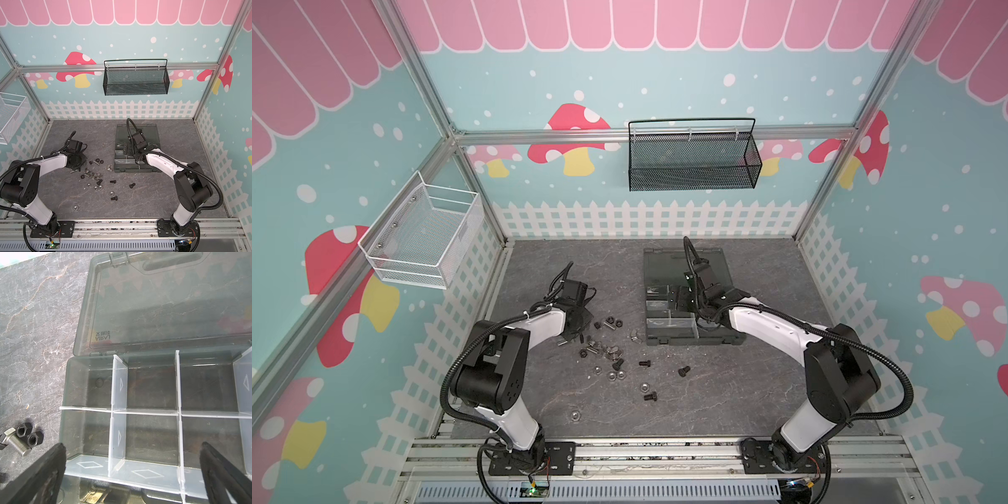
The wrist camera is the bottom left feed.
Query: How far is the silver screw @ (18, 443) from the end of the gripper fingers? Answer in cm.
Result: 24.5 cm
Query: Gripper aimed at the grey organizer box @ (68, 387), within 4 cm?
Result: No
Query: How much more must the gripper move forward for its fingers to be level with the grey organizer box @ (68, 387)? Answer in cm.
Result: 10.4 cm
